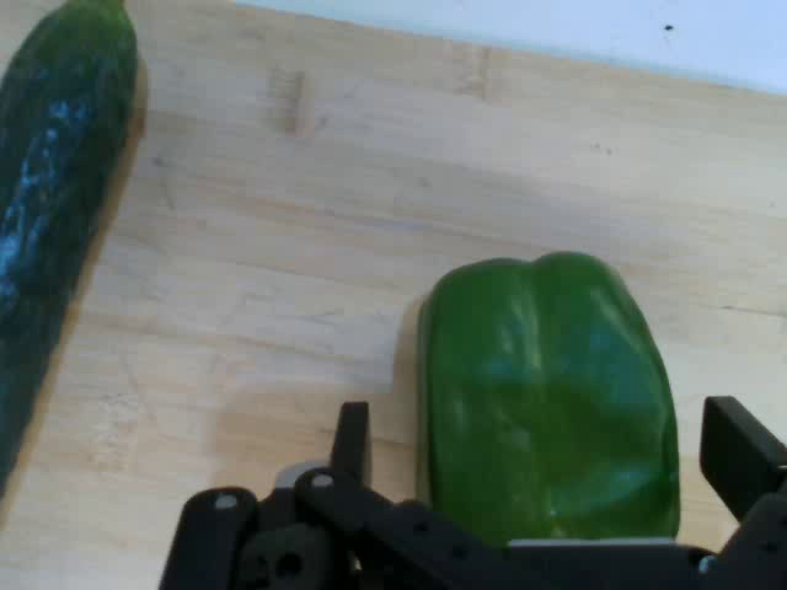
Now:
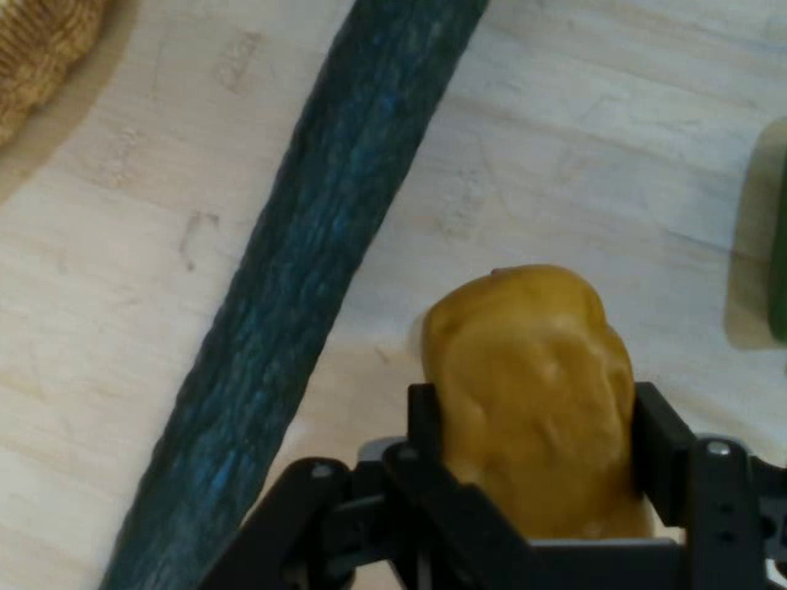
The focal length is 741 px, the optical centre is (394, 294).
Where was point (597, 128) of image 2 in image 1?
[243, 330]
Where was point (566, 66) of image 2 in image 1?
[205, 269]
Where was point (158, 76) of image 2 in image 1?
out of view
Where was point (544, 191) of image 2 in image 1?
[197, 404]
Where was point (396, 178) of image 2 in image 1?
[11, 434]
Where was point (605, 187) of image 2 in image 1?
[258, 391]
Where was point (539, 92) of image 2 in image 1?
[180, 300]
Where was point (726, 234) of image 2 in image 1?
[384, 425]
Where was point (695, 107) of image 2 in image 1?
[337, 296]
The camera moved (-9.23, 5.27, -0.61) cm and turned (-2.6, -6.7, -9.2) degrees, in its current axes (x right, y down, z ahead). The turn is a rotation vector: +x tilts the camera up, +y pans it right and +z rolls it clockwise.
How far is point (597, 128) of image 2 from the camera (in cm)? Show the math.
In image 1: (243, 330)
Lens distortion: small
Without the rotation = (243, 330) rotated by (2.6, 6.7, 9.2) degrees = (330, 279)
Parallax in x = 330 - 597 = -267 px
Pixels from centre = 330 - 394 = -64 px
Depth = (focal length × move right - pixels from centre × move ahead) / parallax = (741 × (-9.23) - (-64) × (-0.61)) / (-267) = (-6839.43 - 39.04) / (-267) = -6878.47 / (-267) = 25.8 cm
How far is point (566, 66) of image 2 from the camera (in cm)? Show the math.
In image 1: (205, 269)
Lens distortion: small
Without the rotation = (205, 269) rotated by (2.6, 6.7, 9.2) degrees = (303, 214)
Parallax in x = 303 - 566 = -263 px
Pixels from centre = 303 - 394 = -91 px
Depth = (focal length × move right - pixels from centre × move ahead) / parallax = (741 × (-9.23) - (-91) × (-0.61)) / (-263) = (-6839.43 - 55.51) / (-263) = -6894.94 / (-263) = 26.2 cm
